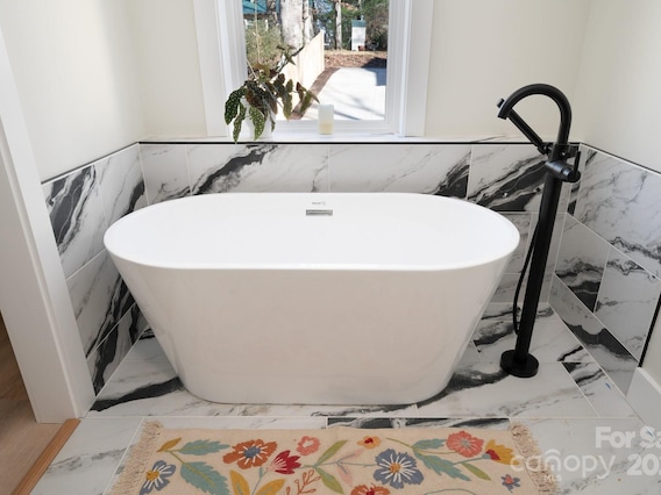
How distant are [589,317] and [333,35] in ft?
5.86

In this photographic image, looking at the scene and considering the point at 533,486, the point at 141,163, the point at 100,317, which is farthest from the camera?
the point at 141,163

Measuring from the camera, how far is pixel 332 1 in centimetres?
223

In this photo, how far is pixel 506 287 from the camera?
2333 mm

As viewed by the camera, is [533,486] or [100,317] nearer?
[533,486]

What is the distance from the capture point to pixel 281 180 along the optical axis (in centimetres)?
220

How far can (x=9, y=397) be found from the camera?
1.75m

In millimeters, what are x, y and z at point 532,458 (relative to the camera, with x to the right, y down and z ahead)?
(646, 675, 1446)

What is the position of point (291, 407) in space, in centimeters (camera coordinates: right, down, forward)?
(-14, 59, 168)

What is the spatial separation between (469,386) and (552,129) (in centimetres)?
127

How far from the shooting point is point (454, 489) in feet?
4.41

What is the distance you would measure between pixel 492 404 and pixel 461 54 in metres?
1.51

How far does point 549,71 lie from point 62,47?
6.45 ft

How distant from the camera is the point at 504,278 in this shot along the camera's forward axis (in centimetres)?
232

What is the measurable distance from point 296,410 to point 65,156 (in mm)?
1197

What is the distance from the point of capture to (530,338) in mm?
1807

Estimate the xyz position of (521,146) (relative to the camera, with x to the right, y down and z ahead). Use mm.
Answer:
(882, -464, 2085)

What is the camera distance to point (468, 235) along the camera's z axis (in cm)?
192

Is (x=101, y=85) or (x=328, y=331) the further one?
(x=101, y=85)

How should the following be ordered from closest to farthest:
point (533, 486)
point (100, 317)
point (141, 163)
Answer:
point (533, 486) → point (100, 317) → point (141, 163)

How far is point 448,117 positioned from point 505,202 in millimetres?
489

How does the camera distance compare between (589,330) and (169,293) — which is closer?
(169,293)

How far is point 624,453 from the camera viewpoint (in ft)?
4.78
